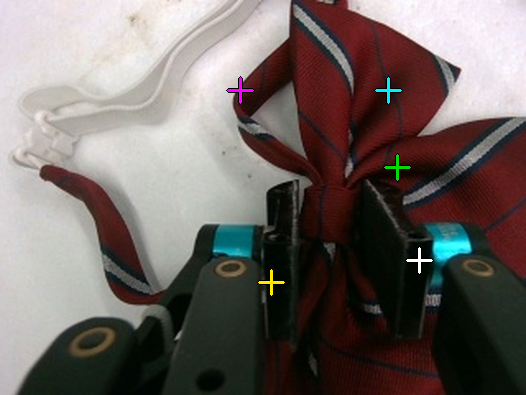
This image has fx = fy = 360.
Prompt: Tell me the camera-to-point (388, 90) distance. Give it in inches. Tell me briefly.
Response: Somewhere near 4.3 in.

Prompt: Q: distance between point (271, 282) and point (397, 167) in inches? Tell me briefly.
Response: Around 1.8 in.

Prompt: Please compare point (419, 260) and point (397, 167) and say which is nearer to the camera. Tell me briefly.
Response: Pretty sure it's point (419, 260).

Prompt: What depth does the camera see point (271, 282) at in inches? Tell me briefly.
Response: Roughly 2.9 in.

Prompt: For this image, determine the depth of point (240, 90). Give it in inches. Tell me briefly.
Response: About 4.6 in from the camera.

